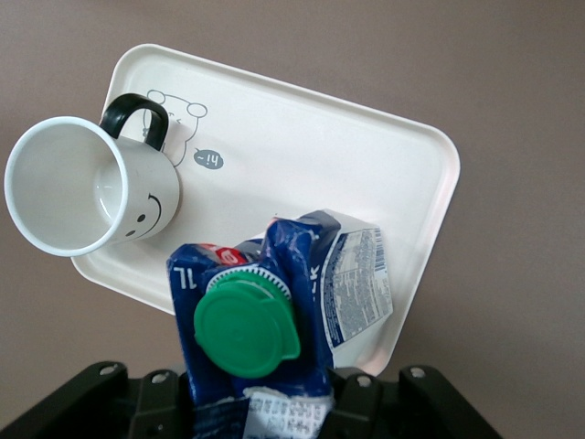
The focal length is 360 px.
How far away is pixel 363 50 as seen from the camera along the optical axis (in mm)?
294

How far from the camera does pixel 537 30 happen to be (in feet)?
0.897

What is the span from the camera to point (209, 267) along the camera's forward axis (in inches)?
4.04

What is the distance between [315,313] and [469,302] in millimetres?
236

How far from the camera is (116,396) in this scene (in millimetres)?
102

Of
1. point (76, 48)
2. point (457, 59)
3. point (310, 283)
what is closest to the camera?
point (310, 283)

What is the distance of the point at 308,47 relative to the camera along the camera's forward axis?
11.83 inches

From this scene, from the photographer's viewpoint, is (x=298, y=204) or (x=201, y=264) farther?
(x=298, y=204)

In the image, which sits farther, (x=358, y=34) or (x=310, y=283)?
(x=358, y=34)

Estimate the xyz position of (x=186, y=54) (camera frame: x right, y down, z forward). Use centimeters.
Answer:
(-9.5, -14.7, 31.1)

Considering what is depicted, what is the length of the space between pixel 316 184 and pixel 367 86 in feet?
0.301

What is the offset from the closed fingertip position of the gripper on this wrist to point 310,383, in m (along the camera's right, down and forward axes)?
(0.015, -0.013, -0.062)

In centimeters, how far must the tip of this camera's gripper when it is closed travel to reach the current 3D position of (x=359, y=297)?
5.0

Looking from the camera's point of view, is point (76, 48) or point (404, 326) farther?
point (76, 48)

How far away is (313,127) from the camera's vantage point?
30.1 centimetres

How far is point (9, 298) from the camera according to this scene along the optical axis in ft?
1.171

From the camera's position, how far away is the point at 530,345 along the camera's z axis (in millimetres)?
284

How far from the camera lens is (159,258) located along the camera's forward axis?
1.079 feet

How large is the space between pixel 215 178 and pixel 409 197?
16.8 cm

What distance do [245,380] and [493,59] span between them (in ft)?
0.993

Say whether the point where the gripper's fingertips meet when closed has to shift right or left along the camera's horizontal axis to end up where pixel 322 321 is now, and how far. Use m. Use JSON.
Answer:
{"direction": "right", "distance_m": 0.019}

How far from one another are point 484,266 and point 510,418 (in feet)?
0.418

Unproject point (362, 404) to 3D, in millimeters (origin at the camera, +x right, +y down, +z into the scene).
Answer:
(19, 53, 101)

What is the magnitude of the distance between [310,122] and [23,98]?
28.5cm

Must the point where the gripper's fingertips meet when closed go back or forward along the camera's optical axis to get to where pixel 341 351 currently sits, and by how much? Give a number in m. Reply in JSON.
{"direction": "back", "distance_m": 0.035}

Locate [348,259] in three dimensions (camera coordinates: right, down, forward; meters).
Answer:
(0.025, 0.018, 0.165)

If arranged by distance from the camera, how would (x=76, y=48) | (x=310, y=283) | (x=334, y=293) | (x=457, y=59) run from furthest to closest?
(x=76, y=48), (x=457, y=59), (x=334, y=293), (x=310, y=283)
